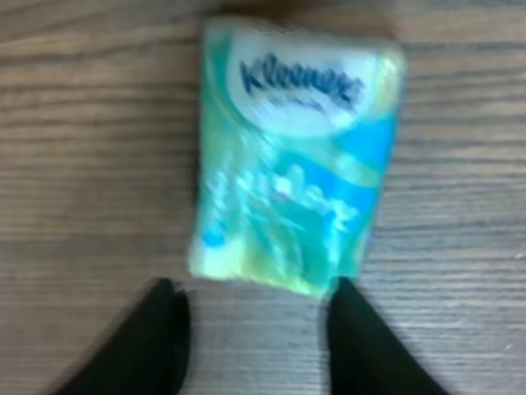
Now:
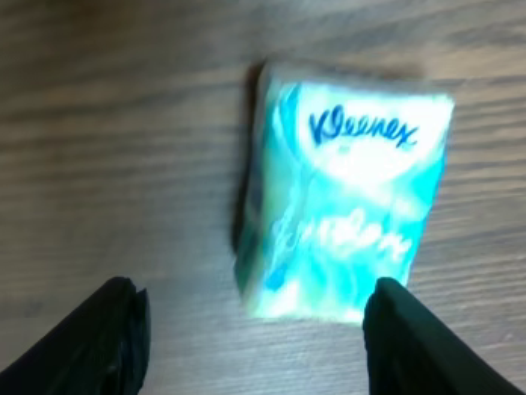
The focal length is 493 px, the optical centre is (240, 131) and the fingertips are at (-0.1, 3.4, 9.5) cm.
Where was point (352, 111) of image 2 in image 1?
[285, 60]
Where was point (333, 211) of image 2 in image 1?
[269, 167]
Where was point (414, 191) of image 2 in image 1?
[358, 152]
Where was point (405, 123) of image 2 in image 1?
[342, 75]
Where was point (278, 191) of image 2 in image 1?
[212, 142]
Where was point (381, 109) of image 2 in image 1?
[316, 60]
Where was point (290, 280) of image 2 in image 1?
[232, 240]
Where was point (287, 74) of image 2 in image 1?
[223, 23]
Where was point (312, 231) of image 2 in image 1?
[250, 188]
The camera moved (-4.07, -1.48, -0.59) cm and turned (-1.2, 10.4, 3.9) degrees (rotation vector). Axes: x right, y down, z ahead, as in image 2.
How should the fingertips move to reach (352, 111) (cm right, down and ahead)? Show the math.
In image 1: (285, 60)
Lens distortion: small
Corrected for the turn = (285, 60) rotated by (1.2, -10.4, -3.9) degrees = (190, 49)
Disparity in x = 190 - 352 = -162 px
Pixels from centre = 190 - 240 = -50 px
Depth = (focal length * move right - pixels from centre * move ahead) / disparity = (493 * (-4.07) - (-50) * (-0.59)) / (-162) = (-2006.51 - 29.5) / (-162) = -2036.01 / (-162) = 12.6 cm
Right of the camera = (x - centre x) * depth / focal length = (352 - 240) * 12.6 / 493 = 2.9 cm
Down from the camera = (y - centre y) * depth / focal length = (111 - 131) * 12.6 / 493 = -0.5 cm
Offset = (right, down, depth) - fingertips = (2.9, -0.5, 12.6) - (-0.1, 3.4, 9.5) = (3.0, -3.9, 3.1) cm
Is that point where the fingertips would close? no
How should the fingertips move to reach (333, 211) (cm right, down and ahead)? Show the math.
In image 1: (269, 167)
Lens distortion: small
Corrected for the turn = (269, 167) rotated by (1.2, -10.4, -3.9) degrees = (181, 158)
Disparity in x = 181 - 333 = -152 px
Pixels from centre = 181 - 240 = -59 px
Depth = (focal length * move right - pixels from centre * move ahead) / disparity = (493 * (-4.07) - (-59) * (-0.59)) / (-152) = (-2006.51 - 34.81) / (-152) = -2041.32 / (-152) = 13.4 cm
Right of the camera = (x - centre x) * depth / focal length = (333 - 240) * 13.4 / 493 = 2.5 cm
Down from the camera = (y - centre y) * depth / focal length = (211 - 131) * 13.4 / 493 = 2.2 cm
Offset = (right, down, depth) - fingertips = (2.5, 2.2, 13.4) - (-0.1, 3.4, 9.5) = (2.6, -1.2, 3.9) cm
Is that point where the fingertips would close? no
